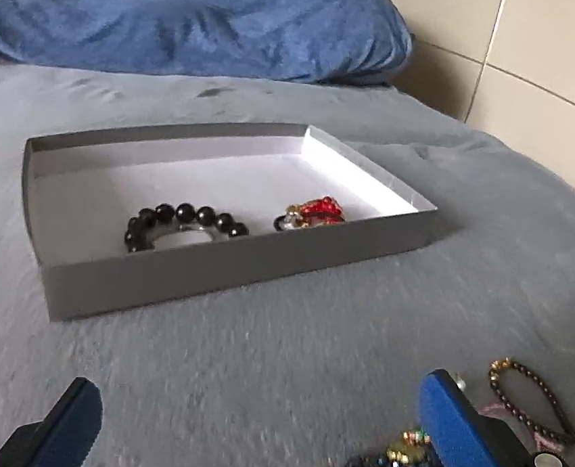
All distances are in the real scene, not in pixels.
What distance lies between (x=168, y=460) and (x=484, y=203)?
0.473m

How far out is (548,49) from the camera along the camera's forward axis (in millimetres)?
1166

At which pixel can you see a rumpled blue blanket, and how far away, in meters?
(181, 15), 0.894 meters

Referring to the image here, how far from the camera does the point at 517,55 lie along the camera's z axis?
1.297m

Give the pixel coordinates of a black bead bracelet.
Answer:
[187, 225]

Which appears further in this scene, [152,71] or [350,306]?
[152,71]

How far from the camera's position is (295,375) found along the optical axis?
0.196 meters

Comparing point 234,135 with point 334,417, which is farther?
point 234,135

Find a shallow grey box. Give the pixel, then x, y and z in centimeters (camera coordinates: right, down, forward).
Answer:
(234, 265), at (-3.0, 1.8, 23.3)

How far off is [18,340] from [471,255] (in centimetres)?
35.4

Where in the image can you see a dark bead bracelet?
(533, 400)

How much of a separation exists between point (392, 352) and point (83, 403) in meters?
0.178

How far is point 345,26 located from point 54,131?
32.71 inches

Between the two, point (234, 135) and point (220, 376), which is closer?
point (220, 376)

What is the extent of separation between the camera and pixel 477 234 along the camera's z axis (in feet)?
1.301

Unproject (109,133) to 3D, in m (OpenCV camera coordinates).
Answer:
(-0.154, -0.090, 0.335)

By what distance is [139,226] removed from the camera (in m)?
0.262

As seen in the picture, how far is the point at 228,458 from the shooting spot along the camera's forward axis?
5.86 inches

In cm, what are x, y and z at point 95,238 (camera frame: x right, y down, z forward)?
(-12.8, 0.2, 25.7)

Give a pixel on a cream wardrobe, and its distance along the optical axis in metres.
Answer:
[565, 9], 1.064 metres

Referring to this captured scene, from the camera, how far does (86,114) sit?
481 millimetres

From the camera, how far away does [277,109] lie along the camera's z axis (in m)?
0.662
